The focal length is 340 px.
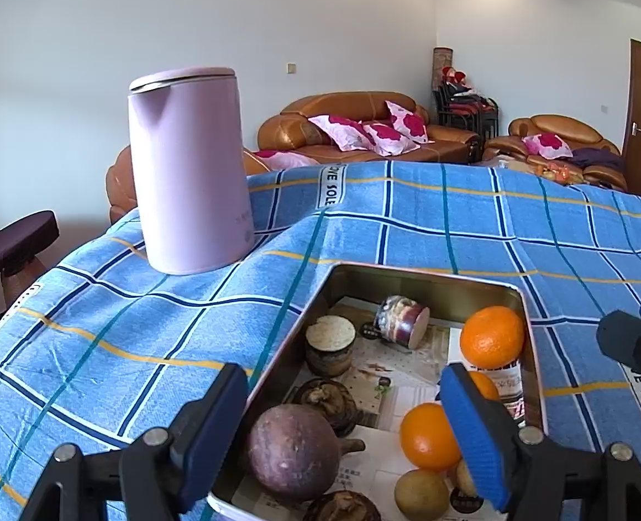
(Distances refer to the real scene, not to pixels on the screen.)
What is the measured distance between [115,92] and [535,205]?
2.20 meters

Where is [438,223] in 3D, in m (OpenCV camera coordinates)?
(0.146, -0.047, 0.401)

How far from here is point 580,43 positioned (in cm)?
244.0

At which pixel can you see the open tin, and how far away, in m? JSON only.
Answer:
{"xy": [528, 354], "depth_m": 0.175}

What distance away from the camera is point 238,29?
202.3cm

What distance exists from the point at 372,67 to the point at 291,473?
12.006ft

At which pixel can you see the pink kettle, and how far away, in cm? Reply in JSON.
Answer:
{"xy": [189, 169], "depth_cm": 31.0}

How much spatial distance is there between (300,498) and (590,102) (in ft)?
14.76

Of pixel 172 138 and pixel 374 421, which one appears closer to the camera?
pixel 374 421

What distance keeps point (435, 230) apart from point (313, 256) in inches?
6.16

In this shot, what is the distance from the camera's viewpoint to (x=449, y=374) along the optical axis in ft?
0.34

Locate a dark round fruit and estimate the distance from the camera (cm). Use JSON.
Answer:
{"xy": [292, 453], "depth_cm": 12.6}

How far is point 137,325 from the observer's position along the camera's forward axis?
0.885ft

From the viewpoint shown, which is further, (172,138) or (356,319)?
(172,138)

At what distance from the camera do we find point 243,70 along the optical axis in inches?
86.40

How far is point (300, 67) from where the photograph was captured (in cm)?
252.5

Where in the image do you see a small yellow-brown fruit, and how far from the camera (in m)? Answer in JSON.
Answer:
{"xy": [421, 496], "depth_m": 0.123}

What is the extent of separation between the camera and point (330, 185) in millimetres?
454

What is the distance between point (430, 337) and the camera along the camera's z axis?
0.804 ft

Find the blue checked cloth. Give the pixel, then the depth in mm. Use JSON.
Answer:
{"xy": [104, 346], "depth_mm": 241}

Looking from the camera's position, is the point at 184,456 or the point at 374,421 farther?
the point at 374,421

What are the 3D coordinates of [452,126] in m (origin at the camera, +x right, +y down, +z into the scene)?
(1.542, -1.615, 3.580)
